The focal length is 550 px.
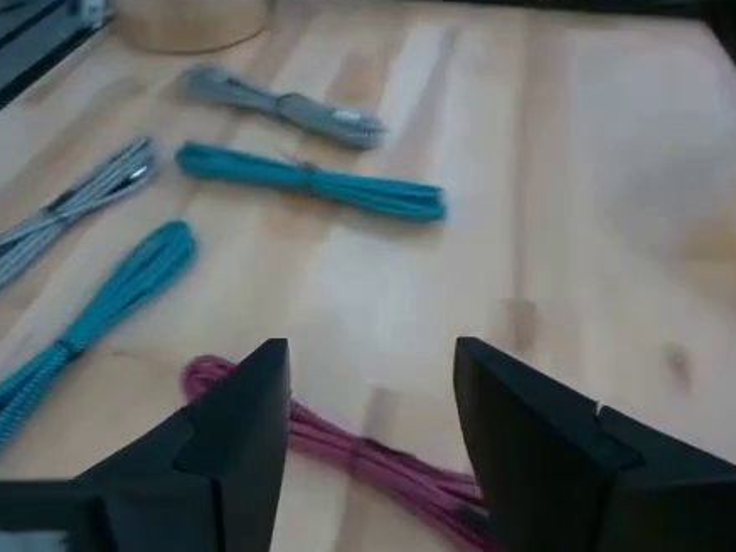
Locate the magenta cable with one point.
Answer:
[369, 455]

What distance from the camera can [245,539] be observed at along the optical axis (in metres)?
0.07

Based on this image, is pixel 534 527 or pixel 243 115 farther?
pixel 243 115

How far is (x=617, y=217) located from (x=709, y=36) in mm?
256

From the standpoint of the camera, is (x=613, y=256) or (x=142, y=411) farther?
(x=613, y=256)

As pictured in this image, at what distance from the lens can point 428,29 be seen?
46.5 cm

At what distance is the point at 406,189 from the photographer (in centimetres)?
30.1

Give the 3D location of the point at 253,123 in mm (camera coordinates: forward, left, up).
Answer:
(369, 78, 104)

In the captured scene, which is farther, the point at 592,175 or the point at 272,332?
the point at 592,175

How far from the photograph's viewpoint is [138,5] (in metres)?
0.43

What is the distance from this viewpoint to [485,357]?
9.9cm

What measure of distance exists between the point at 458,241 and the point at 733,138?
205 mm

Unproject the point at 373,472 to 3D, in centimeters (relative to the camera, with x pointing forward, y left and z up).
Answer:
(20.0, -0.1, -7.1)

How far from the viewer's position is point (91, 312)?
9.62 inches

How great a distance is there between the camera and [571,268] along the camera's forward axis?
283 mm

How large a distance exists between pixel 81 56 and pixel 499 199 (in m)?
0.36

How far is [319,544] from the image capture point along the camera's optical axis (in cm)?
19.1

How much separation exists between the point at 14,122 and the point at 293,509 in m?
0.34
